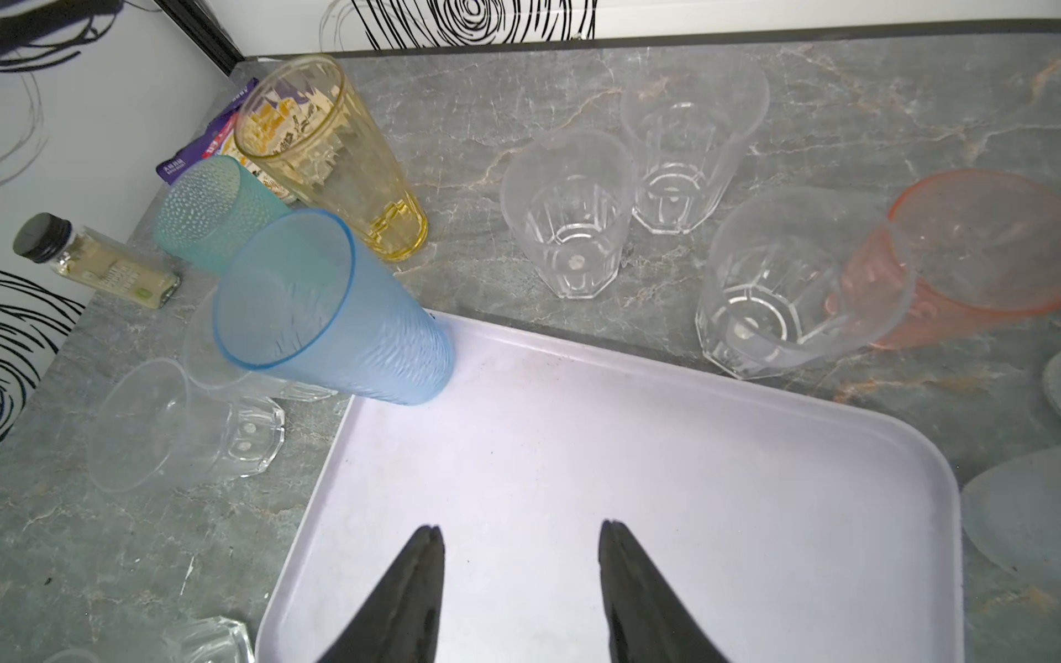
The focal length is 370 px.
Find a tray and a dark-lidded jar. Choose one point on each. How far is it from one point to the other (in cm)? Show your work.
Tray: at (786, 500), depth ≈ 22.0 cm
Dark-lidded jar: at (79, 252), depth ≈ 34.7 cm
Offset in the image plane ≈ 59.3 cm
Depth offset = 34.7 − 22.0 = 12.7 cm
Straight-line distance = √(offset in the image plane² + depth offset²) = √(59.3² + 12.7²) = 60.6 cm
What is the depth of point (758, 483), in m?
0.226
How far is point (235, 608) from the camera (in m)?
0.284
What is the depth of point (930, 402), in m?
0.221
